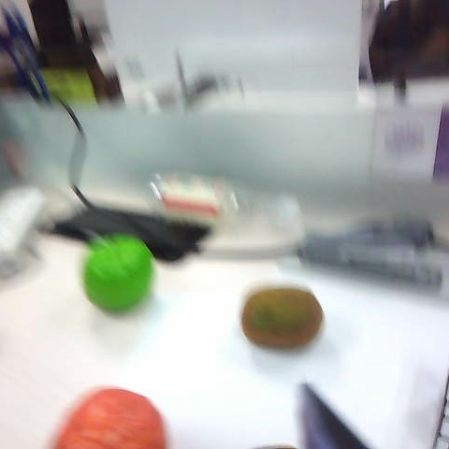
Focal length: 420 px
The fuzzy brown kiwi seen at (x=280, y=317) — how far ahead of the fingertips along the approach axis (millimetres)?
The fuzzy brown kiwi seen at (x=280, y=317) is 198mm ahead.

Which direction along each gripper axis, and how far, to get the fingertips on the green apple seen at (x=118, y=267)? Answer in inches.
Measured from the fingertips in the gripper frame, the green apple seen at (x=118, y=267) lies 2.1in left, 6.9in down and 10.7in forward.

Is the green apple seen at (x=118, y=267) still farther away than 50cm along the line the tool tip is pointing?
No

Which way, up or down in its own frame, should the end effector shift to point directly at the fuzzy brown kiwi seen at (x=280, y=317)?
In the tool frame, pointing straight at the fuzzy brown kiwi seen at (x=280, y=317) requires the gripper to move down.

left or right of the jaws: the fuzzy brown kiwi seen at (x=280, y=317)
Should be right.

